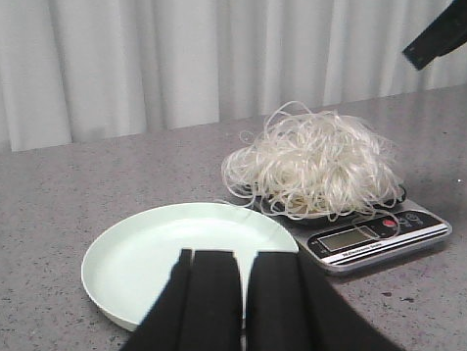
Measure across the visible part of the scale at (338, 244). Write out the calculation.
Actual span ≈ 14.8 cm
Edge pixels: (299, 247), (450, 228)
Span in the image = sqrt((450 - 299)^2 + (247 - 228)^2) = 152 px
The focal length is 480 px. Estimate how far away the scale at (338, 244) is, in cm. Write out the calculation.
Depth = focal length * actual span / span in the image = 480 * 14.8 / 152 = 46.7 cm
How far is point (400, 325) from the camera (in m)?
0.366
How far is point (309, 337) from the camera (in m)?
0.087
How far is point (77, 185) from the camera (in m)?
0.592
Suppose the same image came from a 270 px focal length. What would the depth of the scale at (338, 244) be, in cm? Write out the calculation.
Depth = focal length * actual span / span in the image = 270 * 14.8 / 152 = 26.3 cm
